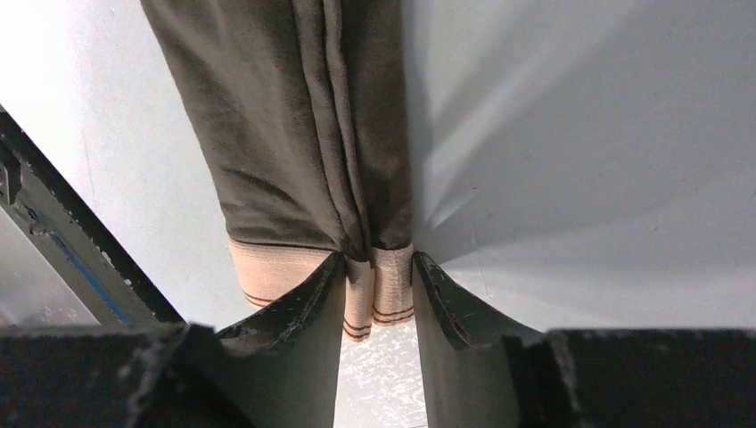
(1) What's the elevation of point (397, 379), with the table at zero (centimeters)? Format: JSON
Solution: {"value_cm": 0.0}
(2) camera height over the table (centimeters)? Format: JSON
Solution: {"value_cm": 11.6}
